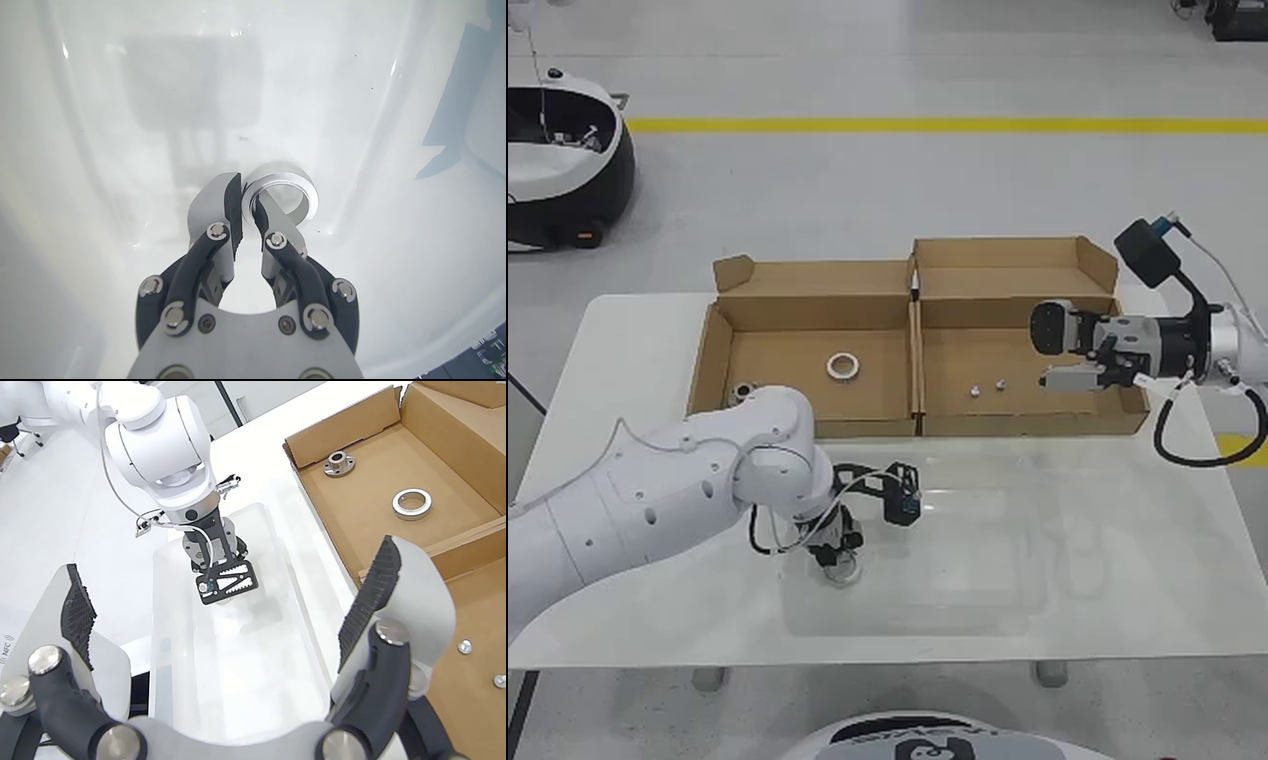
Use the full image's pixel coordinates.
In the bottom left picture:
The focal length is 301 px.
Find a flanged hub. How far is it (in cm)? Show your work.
Pixel: (338, 464)
Edge pixels: (324, 464), (355, 464)
Size in pixels = 355 - 324 = 31 px
Actual size ~ 5.5 cm
Distance from the camera = focal length * actual size / size in pixels = 301 * 5.5 / 31 = 53.4 cm
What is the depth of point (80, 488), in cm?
274.6
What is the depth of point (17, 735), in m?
0.070
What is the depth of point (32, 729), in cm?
7.5
